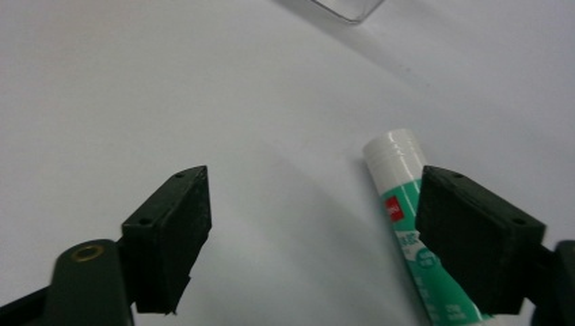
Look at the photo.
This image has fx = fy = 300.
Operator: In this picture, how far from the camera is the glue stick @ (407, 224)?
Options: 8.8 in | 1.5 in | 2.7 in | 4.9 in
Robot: 4.9 in
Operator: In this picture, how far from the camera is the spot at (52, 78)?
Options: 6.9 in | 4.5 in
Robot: 6.9 in
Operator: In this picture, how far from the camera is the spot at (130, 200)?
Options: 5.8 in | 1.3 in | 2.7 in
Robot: 5.8 in
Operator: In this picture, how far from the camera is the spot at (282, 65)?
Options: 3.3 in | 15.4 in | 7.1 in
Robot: 7.1 in
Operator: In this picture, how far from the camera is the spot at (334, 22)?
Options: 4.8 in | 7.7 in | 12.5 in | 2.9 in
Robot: 7.7 in
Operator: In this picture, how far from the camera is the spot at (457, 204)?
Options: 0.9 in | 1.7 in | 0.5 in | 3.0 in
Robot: 3.0 in
